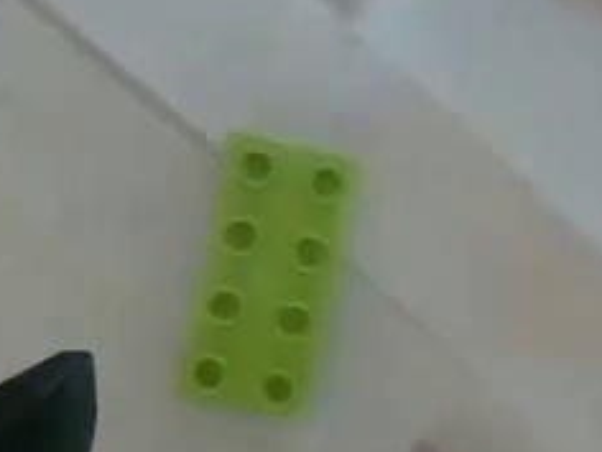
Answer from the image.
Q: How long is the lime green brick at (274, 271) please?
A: 6.5cm.
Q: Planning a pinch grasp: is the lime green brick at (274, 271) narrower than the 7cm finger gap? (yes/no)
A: Yes.
